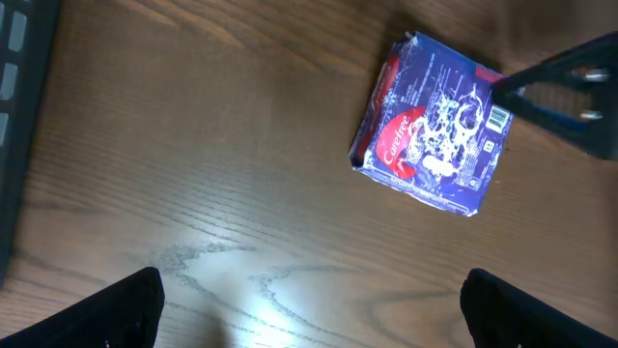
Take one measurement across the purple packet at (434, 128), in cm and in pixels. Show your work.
True span ≈ 12.4 cm
Edges: (409, 193), (463, 56)
Span in pixels = √((463 − 409)² + (193 − 56)²) = 147 px
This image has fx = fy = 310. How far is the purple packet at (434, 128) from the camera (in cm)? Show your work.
Depth = focal length × true span / span in pixels = 310 × 12.4 / 147 = 26.1 cm
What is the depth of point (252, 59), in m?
0.294
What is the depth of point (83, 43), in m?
0.275
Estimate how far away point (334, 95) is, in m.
0.307
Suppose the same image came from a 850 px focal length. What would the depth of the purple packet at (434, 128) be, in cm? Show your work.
Depth = focal length × true span / span in pixels = 850 × 12.4 / 147 = 71.7 cm
